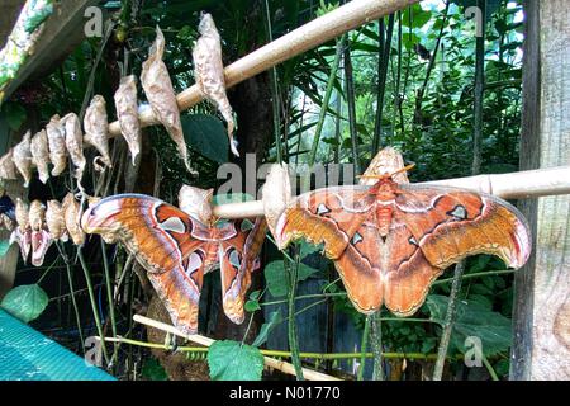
### Would a ruler show the broad green leaf at <473, 324> as wider than 12 cm? Write 1 for yes and 0 for no.
0

### What's your best estimate of how long the cocoon hanging from rod at <128, 114> is? Round it.
8 cm

### Which of these is closer to the viewer: the broad green leaf at <473, 324> or the cocoon hanging from rod at <128, 114>?
The cocoon hanging from rod

### Would you mind estimating how wide the cocoon hanging from rod at <128, 114> is? Round it.
2 cm

